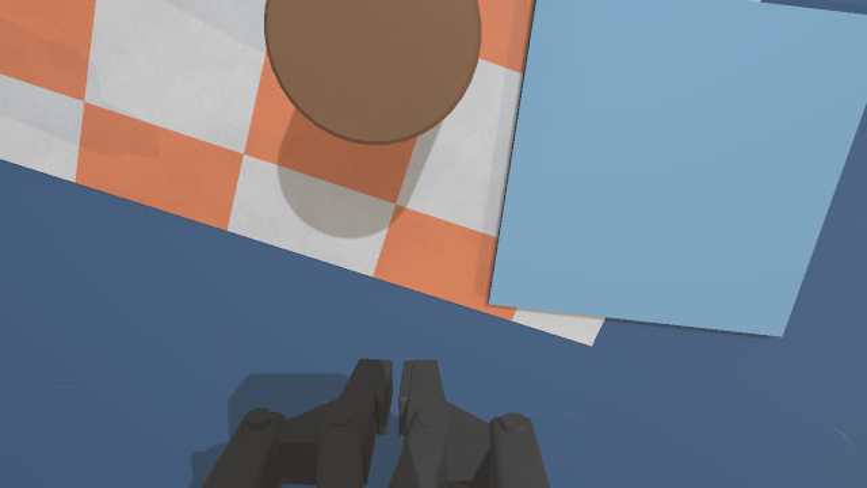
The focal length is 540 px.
[request] How far must the jaws travel forward to reach the level of the tile? Round it.
[reply] Close to 6 cm.
[request] The tile, left of the hand or right of it?
[reply] Right!
[request] Exercise: find the lateral displacement from the fingertips to point x=346, y=198. Round it.
[reply] Maybe 2 cm to the left.
[request] how much left or right till im lined up with point x=229, y=381
Round it.
[reply] 7 cm to the left, roughly.
[request] How far across, left or right, is point x=600, y=231 from the jaws? Round it.
[reply] Something like 6 cm to the right.
[request] Robot: what's my move to the cylinder in my own frame, on all axes? Round it.
[reply] Travel 0 cm to the left, 7 cm up and 1 cm forward.
[request] State the up/down offset of the tile from the gripper's pointing line in the gripper's own frame. Round it.
[reply] Move 4 cm up.
